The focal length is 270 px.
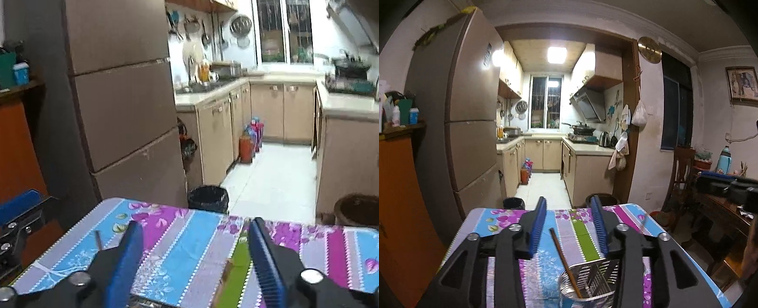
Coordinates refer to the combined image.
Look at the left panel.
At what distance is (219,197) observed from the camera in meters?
1.72

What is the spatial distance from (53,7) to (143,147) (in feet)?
2.23

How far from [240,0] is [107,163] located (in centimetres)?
296.4

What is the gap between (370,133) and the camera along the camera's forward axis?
125.8cm

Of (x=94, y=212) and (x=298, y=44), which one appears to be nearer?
(x=94, y=212)

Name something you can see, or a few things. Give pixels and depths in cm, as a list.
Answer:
- table (325, 258): 45.7 cm

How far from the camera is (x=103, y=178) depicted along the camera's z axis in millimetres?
941

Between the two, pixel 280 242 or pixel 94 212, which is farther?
pixel 94 212

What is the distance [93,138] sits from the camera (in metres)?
0.88

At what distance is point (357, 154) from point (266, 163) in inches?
51.74

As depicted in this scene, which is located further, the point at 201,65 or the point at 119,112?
the point at 201,65

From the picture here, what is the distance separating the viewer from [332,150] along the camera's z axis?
1405mm

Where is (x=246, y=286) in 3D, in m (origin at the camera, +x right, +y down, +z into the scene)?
(0.103, 0.240, 0.433)

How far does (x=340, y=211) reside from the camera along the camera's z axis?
4.147ft

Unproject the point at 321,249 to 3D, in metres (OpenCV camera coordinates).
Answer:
(0.277, 0.198, 0.482)

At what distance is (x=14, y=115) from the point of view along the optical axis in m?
0.82

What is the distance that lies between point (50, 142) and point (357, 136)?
1.57 metres

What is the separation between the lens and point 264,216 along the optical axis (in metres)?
1.82
